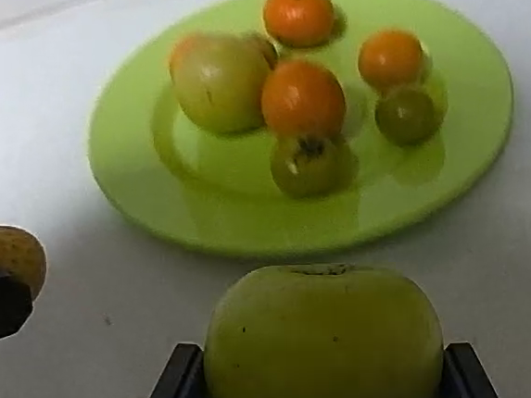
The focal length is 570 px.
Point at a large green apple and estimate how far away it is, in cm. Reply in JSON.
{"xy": [322, 361], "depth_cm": 10.0}
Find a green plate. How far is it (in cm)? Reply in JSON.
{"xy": [198, 190], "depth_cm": 25.8}
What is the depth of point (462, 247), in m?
0.232
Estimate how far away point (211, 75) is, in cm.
26.2
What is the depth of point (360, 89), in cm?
30.2
